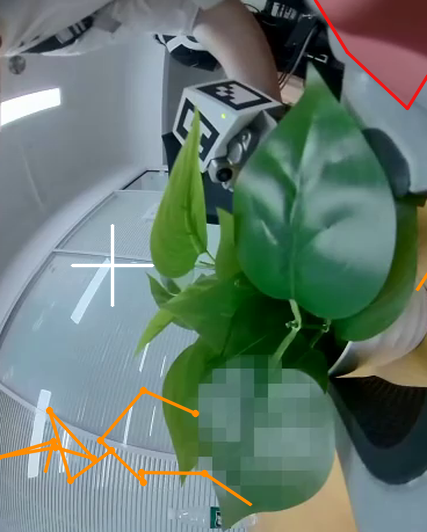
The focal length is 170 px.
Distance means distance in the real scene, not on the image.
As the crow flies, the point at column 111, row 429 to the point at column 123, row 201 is 213.6 cm.
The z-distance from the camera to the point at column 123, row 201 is 198.2 cm.
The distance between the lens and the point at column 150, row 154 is 289.1 cm.
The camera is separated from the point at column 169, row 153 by 73.3 cm.
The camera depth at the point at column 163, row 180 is 260.6 cm.
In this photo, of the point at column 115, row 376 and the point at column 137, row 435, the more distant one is the point at column 115, row 376.
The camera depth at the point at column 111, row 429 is 54.6 cm.
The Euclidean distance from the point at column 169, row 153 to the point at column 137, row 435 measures 124.4 cm.
